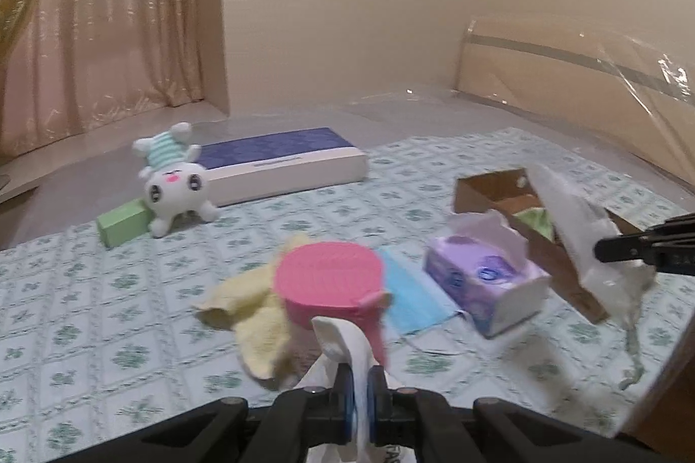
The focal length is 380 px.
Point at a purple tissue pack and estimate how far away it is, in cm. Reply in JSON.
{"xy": [481, 265], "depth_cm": 42.6}
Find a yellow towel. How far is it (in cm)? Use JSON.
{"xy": [242, 304], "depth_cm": 43.8}
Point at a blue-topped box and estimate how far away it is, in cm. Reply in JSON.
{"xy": [282, 163], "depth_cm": 72.2}
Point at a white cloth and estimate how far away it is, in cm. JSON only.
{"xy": [341, 338], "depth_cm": 13.3}
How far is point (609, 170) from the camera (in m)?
0.97
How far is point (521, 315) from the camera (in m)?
0.43
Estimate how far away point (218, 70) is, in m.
1.34
